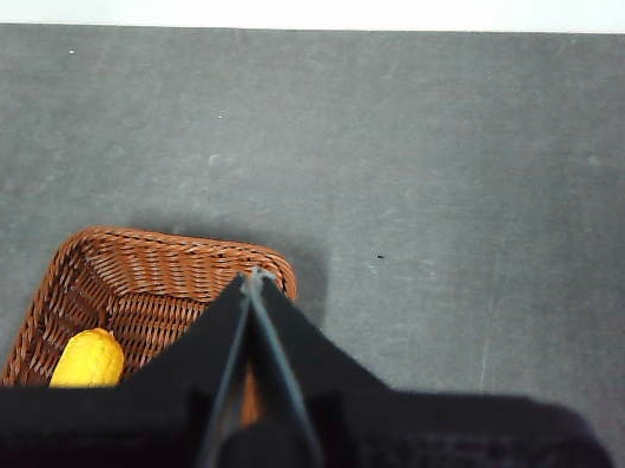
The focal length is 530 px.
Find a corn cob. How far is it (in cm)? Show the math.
Location: (89, 360)
Endpoints: (60, 357), (124, 357)
Size in pixels = 124 - 60 = 64 px
Real size ≈ 4.5 cm
Distance from the camera = focal length * real size / size in pixels = 530 * 4.5 / 64 = 37.3 cm
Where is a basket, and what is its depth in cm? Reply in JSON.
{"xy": [143, 269], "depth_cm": 43.4}
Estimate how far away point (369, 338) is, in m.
0.423
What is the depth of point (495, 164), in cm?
50.1
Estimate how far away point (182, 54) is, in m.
0.622
